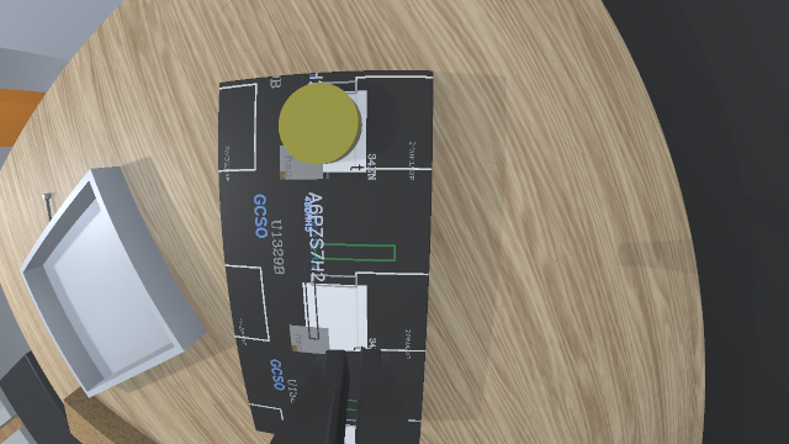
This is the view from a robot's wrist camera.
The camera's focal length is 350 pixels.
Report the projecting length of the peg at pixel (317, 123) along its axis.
about 0.4 inches
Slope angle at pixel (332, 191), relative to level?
about 0°
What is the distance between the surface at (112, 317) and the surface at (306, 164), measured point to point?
about 7.6 inches
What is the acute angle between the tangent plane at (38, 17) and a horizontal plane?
about 90°
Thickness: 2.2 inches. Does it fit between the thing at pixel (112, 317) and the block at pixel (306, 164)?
no
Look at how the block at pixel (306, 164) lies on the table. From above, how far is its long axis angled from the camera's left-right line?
about 89°
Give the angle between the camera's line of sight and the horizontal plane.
about 79°
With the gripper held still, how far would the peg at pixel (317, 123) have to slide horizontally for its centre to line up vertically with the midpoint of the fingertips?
about 2.8 inches
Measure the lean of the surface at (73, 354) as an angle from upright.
about 1°
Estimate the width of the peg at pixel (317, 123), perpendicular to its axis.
about 1.2 inches
